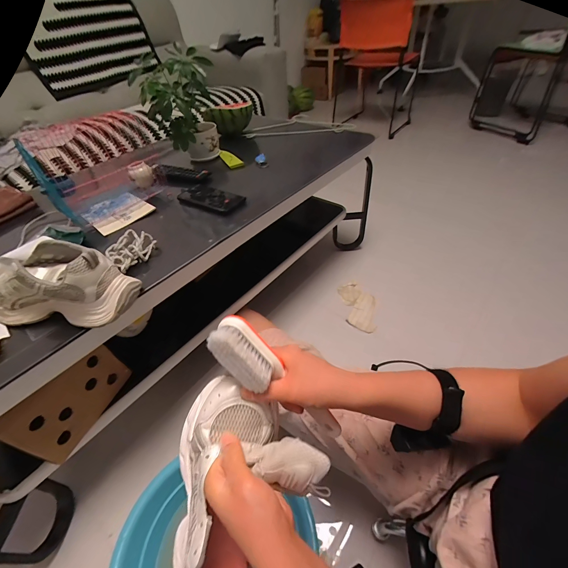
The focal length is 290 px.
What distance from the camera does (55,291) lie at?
0.39m

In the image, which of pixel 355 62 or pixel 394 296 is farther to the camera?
pixel 355 62

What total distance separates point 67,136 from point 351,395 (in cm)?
147.1

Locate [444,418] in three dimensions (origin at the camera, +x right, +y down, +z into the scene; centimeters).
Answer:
(17.9, 15.1, 32.3)

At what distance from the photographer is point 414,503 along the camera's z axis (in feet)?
1.29

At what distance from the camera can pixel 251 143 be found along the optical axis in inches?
43.28

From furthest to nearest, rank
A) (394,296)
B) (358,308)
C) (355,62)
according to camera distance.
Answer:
1. (355,62)
2. (394,296)
3. (358,308)

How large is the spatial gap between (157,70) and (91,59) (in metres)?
1.20

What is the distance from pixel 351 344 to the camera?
3.037 feet

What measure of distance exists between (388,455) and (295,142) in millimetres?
1068

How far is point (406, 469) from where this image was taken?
410 millimetres

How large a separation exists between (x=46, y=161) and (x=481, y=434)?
1628mm

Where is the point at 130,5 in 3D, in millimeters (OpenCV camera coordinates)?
(-786, -1424, 1470)

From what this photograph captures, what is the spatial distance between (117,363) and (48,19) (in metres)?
1.74

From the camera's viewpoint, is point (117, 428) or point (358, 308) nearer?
point (117, 428)

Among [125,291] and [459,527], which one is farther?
[125,291]

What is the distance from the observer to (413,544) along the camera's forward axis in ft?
1.46

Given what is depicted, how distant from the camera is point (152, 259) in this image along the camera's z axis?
0.57m

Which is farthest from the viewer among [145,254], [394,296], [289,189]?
[289,189]

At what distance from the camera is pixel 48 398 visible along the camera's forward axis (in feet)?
1.63

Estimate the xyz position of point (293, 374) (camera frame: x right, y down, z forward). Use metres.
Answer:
(0.011, 0.099, 0.315)

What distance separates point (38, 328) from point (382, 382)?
1.708 ft

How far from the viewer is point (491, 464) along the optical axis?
0.34 m
